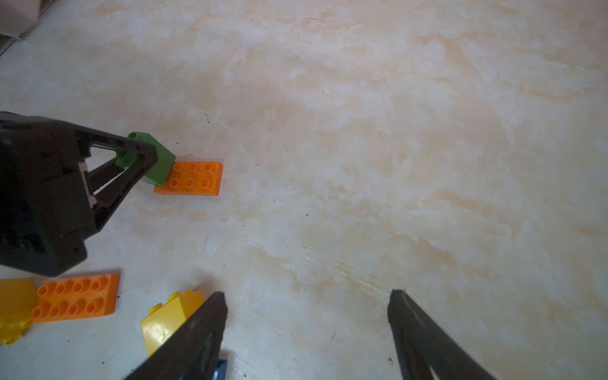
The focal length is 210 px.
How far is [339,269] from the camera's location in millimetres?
189

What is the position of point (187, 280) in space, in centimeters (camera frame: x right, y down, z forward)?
(-10.7, 8.3, 19.4)

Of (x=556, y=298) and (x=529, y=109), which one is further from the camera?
(x=529, y=109)

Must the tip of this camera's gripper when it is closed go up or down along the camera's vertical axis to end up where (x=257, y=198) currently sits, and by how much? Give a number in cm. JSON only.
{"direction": "up", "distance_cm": 3.7}

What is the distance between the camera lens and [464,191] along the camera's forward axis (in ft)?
0.66

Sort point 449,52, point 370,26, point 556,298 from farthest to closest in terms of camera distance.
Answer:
point 370,26
point 449,52
point 556,298

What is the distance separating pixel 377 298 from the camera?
0.589 ft

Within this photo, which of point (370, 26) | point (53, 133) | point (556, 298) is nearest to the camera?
point (53, 133)

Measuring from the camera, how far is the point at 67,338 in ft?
0.61

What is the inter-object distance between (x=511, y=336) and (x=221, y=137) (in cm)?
30.9

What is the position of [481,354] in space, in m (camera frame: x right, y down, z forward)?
(0.135, 0.123, 0.163)

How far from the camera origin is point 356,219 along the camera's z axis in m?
0.20

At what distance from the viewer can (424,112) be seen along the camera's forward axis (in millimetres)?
232

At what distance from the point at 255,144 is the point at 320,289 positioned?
15.1 cm

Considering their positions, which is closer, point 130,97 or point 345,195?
point 345,195

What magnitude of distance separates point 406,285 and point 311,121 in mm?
175

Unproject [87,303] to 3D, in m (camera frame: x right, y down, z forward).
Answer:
(-0.184, 0.095, 0.180)

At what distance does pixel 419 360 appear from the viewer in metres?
0.08

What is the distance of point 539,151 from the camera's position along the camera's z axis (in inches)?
8.25

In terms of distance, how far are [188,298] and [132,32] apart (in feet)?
1.16

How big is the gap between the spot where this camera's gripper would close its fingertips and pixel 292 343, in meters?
0.11

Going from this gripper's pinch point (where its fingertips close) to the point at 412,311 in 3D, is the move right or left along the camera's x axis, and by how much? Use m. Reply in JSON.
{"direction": "right", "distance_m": 0.042}

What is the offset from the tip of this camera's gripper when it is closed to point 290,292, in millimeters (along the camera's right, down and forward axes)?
(-13, 38, 90)

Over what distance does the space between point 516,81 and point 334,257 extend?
0.27 meters

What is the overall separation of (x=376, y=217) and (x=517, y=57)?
0.25 metres

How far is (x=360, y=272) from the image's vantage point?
0.19 m

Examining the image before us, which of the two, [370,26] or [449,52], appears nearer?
[449,52]
